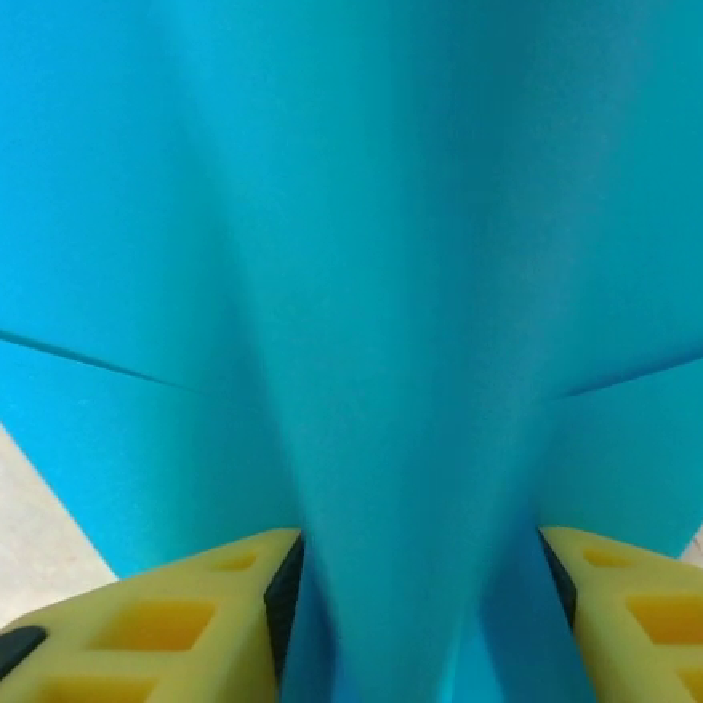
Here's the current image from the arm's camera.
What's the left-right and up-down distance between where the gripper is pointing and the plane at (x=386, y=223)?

0.004 m to the left, then 0.051 m up

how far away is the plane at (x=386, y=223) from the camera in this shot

about 0.071 m

